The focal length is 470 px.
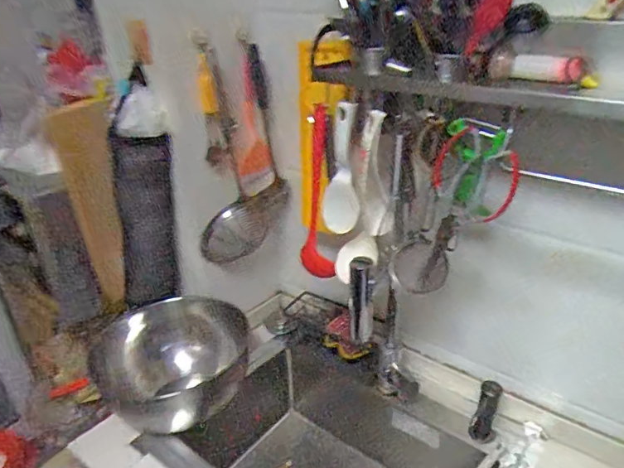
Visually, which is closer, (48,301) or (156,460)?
(156,460)

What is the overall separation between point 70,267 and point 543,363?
1.103 meters

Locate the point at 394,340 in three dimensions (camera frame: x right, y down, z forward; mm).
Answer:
(171, 219, 942)

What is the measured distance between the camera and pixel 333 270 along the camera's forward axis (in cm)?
83.7

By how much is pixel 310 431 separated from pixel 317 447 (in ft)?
0.130

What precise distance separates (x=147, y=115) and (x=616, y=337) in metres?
0.955

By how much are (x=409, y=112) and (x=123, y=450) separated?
0.782 meters

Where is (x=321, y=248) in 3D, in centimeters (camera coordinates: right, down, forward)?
(1.7, 2.7, 82.4)

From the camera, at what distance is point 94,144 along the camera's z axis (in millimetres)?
994

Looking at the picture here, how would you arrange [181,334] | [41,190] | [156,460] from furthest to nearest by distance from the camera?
[41,190], [181,334], [156,460]

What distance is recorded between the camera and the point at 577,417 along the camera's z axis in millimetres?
836

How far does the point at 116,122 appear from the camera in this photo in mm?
968

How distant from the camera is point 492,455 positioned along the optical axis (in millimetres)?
821

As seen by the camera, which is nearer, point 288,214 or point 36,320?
point 288,214

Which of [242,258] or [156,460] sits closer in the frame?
[156,460]

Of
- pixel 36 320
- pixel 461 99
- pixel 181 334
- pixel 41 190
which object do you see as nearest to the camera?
pixel 461 99

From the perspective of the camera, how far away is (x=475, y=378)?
0.950 metres

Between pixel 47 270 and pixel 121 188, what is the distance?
33.6 cm

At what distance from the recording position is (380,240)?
2.468 feet

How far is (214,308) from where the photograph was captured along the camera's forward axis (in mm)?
1030

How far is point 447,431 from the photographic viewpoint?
0.934 metres

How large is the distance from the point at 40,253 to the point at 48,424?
630 mm

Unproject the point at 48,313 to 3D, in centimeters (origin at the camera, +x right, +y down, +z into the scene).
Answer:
(-68.3, 20.8, 124.3)
